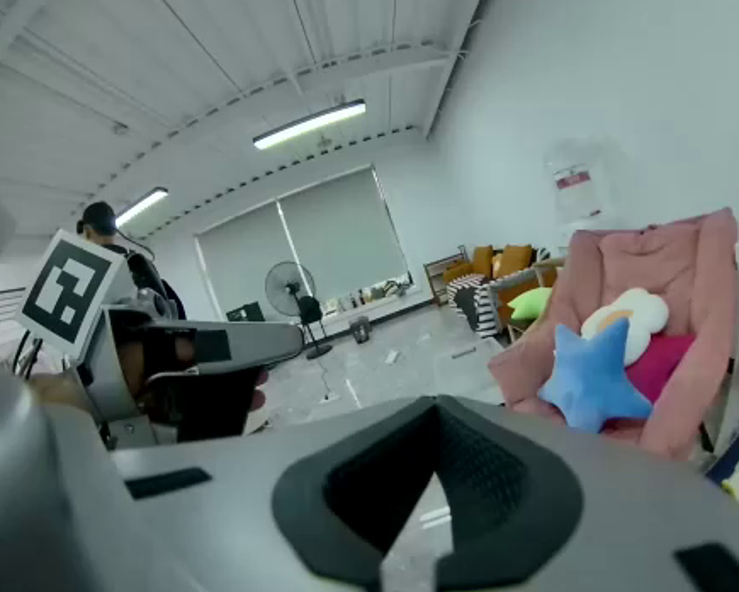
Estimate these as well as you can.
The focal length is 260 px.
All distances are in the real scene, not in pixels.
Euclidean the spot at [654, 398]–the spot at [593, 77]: 1.49 m
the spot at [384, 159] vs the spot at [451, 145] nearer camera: the spot at [451, 145]
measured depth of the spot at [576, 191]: 1.02 m
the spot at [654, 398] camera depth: 0.37 m
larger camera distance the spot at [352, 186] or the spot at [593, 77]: the spot at [352, 186]
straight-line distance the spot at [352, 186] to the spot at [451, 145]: 1.75 m
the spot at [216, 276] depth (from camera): 4.49 m
